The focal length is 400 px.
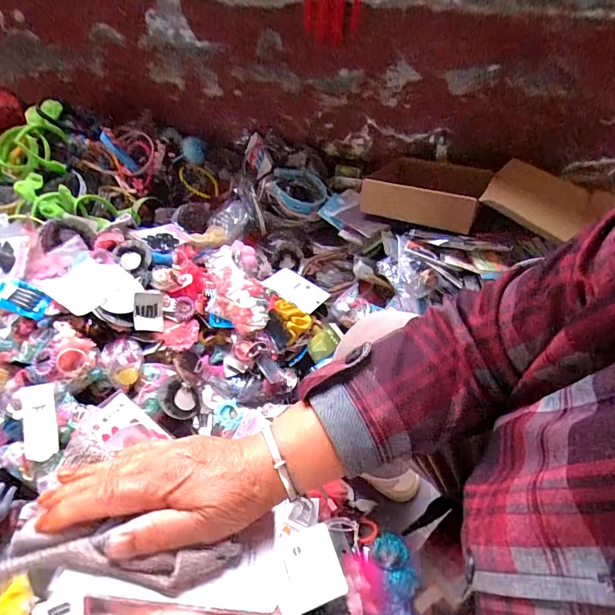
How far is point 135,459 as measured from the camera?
0.942 ft

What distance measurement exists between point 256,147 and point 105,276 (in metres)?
0.699

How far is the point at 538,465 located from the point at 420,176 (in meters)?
1.202

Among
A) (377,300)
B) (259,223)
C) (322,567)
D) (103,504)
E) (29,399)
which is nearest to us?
(103,504)

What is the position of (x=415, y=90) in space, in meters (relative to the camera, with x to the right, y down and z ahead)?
(0.319, -0.642, 1.176)

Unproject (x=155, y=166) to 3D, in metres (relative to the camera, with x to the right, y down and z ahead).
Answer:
(-0.460, -0.427, 1.210)

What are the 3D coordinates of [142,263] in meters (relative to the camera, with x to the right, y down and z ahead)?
(-0.386, -0.102, 0.934)

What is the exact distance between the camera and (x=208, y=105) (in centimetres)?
139.9

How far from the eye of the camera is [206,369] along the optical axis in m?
0.879

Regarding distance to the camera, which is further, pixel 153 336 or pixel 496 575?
pixel 153 336

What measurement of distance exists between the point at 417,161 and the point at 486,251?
46.4 cm

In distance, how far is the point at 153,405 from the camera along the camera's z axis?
0.797 m

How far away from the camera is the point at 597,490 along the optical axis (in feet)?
0.581

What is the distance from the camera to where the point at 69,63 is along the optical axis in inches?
53.48

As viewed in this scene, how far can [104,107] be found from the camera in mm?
1481

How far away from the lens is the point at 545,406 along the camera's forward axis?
0.250 m

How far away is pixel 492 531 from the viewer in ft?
0.732

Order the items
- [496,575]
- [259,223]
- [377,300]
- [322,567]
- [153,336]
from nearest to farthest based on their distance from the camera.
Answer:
[496,575] → [322,567] → [153,336] → [377,300] → [259,223]

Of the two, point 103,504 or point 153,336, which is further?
point 153,336

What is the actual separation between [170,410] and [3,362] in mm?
321

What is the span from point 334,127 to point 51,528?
128.8cm

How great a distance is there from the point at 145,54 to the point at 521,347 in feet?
4.952
